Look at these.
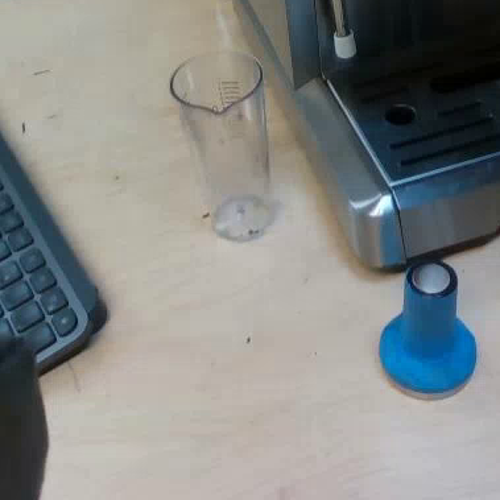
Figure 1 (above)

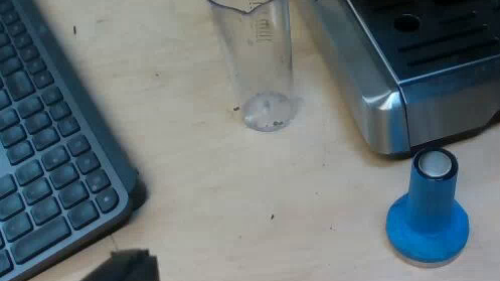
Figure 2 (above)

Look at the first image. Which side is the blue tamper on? Right
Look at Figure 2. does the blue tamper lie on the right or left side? Right
